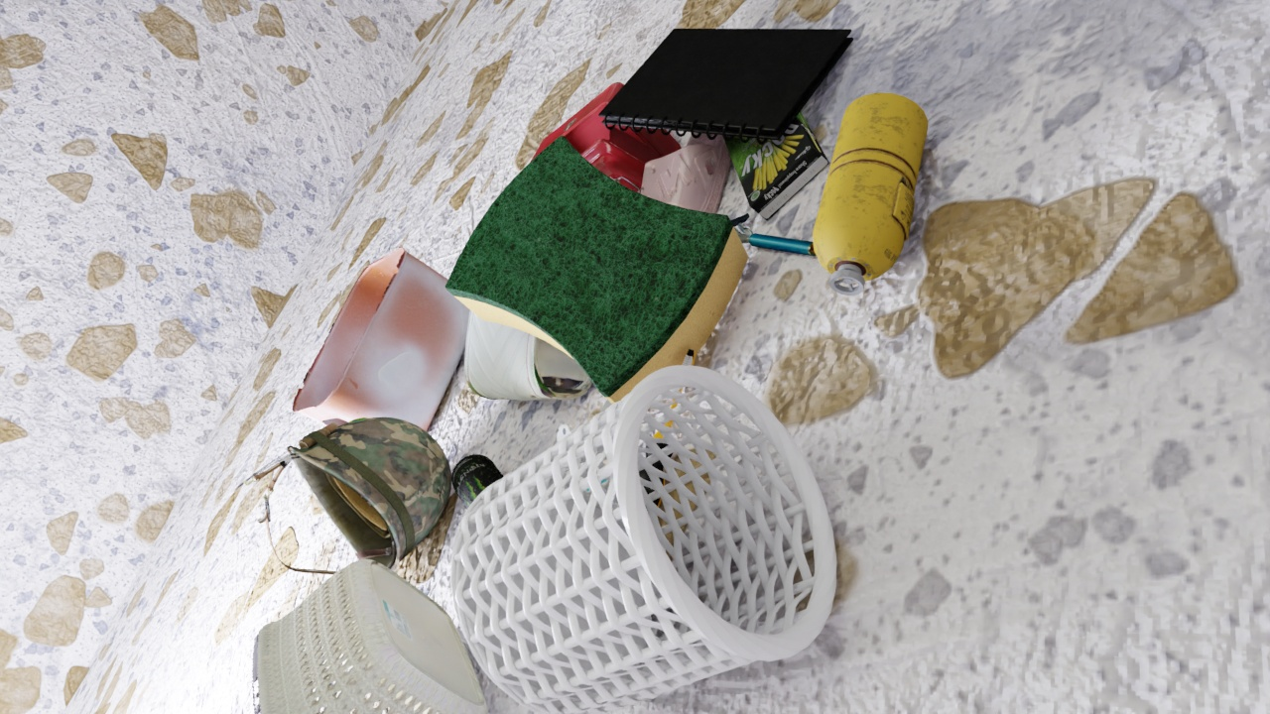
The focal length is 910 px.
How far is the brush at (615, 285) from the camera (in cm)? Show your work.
Edge pixels: (495, 199), (711, 335)
True size across the line of sight ~ 24.8 cm
Size in pixels = sqrt((711 - 495)**2 + (335 - 199)**2) = 255 px
Distance = focal length * true size / size in pixels = 910 * 24.8 / 255 = 88.5 cm
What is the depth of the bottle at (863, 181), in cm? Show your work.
Edge pixels: (895, 94), (845, 293)
True size across the line of sight ~ 16.2 cm
Size in pixels = sqrt((895 - 845)**2 + (293 - 94)**2) = 205 px
Distance = focal length * true size / size in pixels = 910 * 16.2 / 205 = 71.9 cm
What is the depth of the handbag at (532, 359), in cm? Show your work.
Edge pixels: (465, 340), (591, 385)
True size across the line of sight ~ 15.5 cm
Size in pixels = sqrt((591 - 465)**2 + (385 - 340)**2) = 134 px
Distance = focal length * true size / size in pixels = 910 * 15.5 / 134 = 105.3 cm
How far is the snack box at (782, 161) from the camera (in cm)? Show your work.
Edge pixels: (740, 182), (822, 148)
True size across the line of sight ~ 8.9 cm
Size in pixels = sqrt((822 - 740)**2 + (182 - 148)**2) = 89 px
Distance = focal length * true size / size in pixels = 910 * 8.9 / 89 = 91.0 cm
